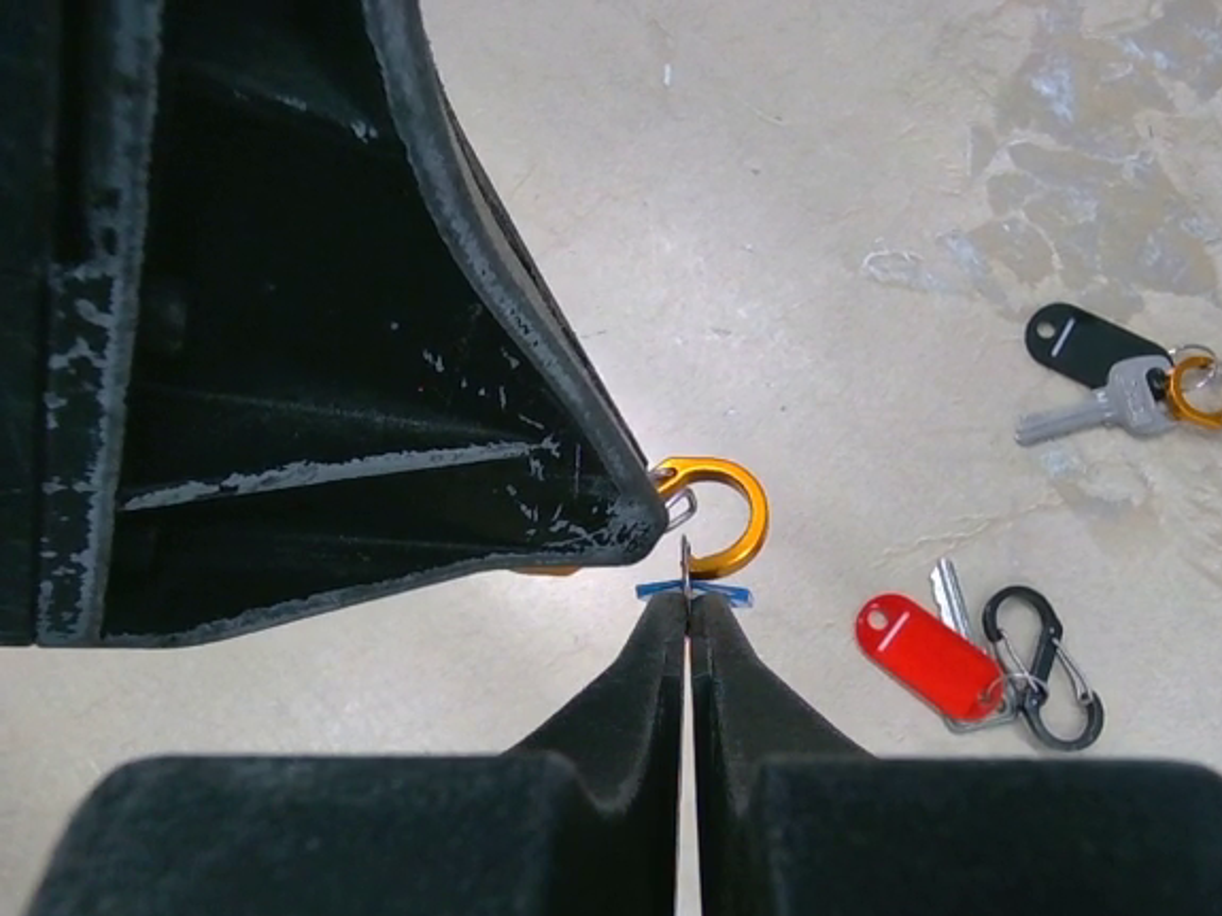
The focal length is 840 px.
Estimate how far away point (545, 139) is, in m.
0.308
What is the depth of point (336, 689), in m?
0.274
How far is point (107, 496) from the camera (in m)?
0.072
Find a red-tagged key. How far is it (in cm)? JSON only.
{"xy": [904, 638], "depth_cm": 25.7}
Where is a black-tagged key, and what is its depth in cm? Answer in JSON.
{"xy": [1070, 341], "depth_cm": 27.1}
